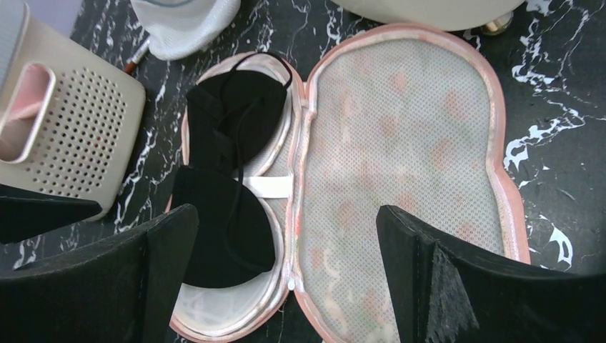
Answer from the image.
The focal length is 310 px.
The depth at the surface at (379,146) is 300 mm.
The depth at the surface at (131,13) is 591 mm.
The depth at the surface at (310,191) is 316 mm.
The depth at the surface at (514,96) is 259 mm.
